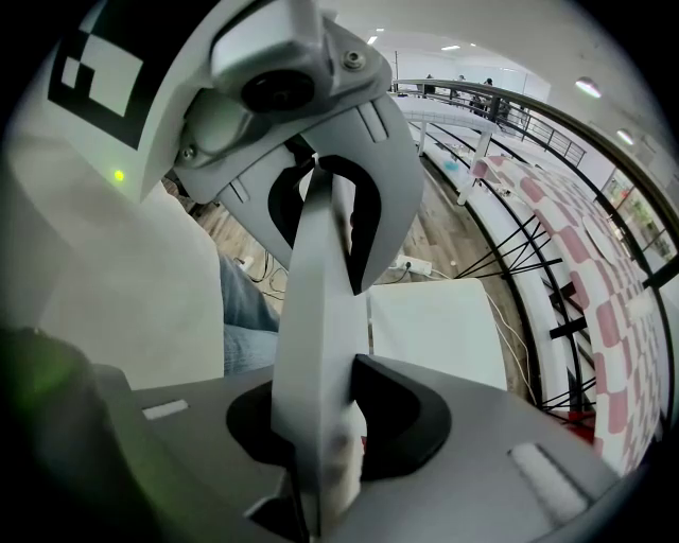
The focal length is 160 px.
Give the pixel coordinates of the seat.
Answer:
(435,329)

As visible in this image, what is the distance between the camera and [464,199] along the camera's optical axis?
1.11 metres

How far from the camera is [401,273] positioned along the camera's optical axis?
940 millimetres

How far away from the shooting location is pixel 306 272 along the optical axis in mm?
74

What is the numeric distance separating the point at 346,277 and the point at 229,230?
1.88 m

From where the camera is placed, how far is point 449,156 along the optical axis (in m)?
1.41

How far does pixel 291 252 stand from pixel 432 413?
9.9 cm

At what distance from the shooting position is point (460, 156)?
3.844 ft

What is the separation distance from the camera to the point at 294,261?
79 mm

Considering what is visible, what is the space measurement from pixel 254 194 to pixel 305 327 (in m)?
0.07

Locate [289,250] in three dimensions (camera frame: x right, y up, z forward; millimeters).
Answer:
(-29, 14, 89)

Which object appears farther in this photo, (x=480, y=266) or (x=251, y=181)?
(x=480, y=266)

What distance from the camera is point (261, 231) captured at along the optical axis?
0.08 metres

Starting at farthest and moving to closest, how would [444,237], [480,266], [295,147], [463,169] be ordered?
[463,169] > [444,237] > [480,266] > [295,147]

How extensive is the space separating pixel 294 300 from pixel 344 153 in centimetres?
6.3

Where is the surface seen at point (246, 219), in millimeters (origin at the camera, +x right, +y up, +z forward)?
(-49, 30, 76)

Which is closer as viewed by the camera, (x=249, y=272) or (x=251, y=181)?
(x=251, y=181)

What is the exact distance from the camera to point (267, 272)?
112.3 cm
